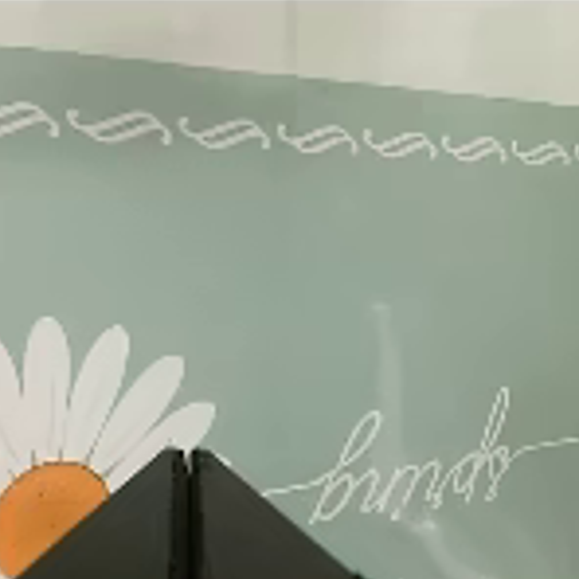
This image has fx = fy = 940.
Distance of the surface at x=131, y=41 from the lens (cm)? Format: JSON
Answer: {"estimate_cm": 26.4}
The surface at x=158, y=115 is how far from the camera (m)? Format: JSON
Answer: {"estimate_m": 0.271}
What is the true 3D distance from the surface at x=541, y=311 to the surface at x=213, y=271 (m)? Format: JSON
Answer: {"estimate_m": 0.149}
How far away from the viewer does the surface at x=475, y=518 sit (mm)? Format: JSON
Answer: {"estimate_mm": 366}
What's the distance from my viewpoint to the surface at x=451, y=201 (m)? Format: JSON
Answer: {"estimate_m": 0.341}
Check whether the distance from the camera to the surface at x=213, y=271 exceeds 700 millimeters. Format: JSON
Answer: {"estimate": false}
